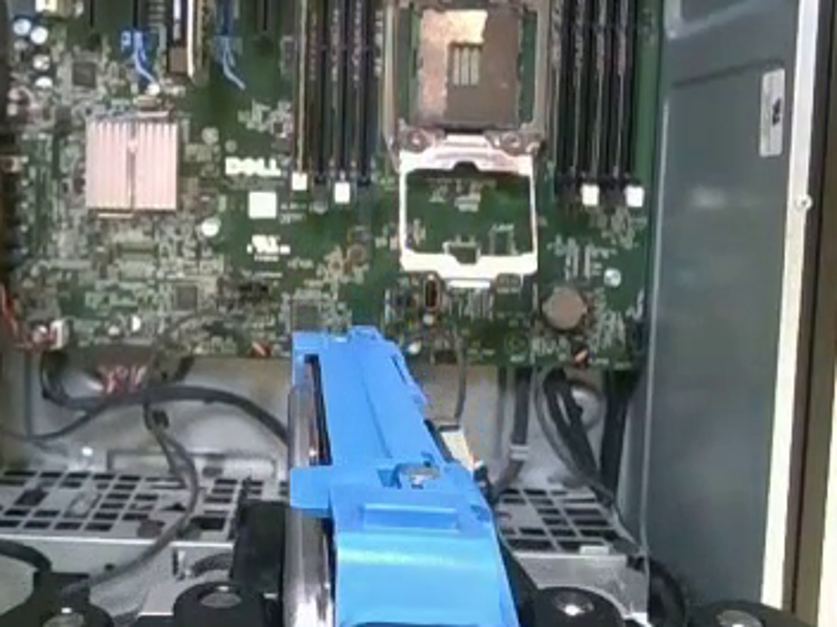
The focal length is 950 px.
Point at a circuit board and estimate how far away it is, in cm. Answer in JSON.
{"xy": [224, 112], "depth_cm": 45.1}
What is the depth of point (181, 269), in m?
0.459
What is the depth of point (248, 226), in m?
0.455
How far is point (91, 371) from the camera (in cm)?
47.4
